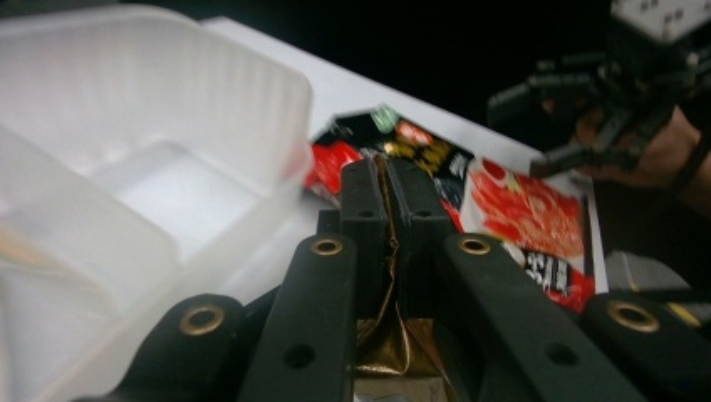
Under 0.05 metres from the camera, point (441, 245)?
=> No.
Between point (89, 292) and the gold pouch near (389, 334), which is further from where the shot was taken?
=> Point (89, 292).
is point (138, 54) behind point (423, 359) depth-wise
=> Yes.
